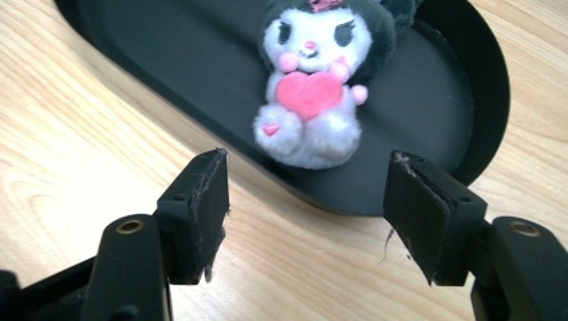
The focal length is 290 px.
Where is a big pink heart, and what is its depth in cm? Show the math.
Position in the image: (308, 92)
Edge pixels: (276, 94), (340, 97)
Size in pixels = sqrt((340 - 276)^2 + (97 - 94)^2) = 64 px
True size: about 3.1 cm
Distance = focal length * true size / size in pixels = 290 * 3.1 / 64 = 14.0 cm
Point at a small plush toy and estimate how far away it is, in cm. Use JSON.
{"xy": [328, 43], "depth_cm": 14.7}
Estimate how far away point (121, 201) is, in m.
0.176
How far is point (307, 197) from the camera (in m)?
0.160
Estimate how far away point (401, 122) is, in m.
0.187
